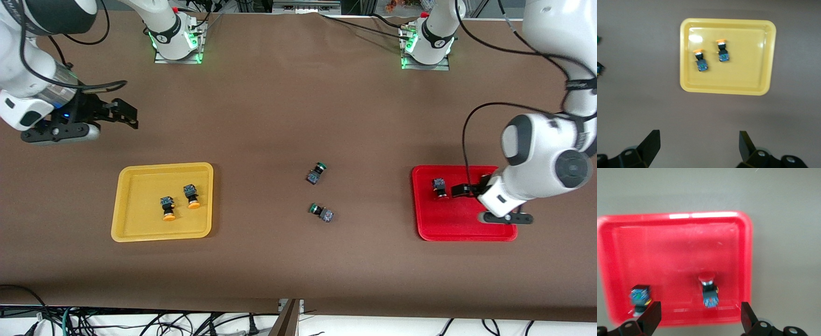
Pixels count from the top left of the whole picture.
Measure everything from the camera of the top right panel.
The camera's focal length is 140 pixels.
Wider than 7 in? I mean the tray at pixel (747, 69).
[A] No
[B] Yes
[B]
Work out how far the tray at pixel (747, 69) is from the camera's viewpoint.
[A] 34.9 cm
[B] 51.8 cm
[B]
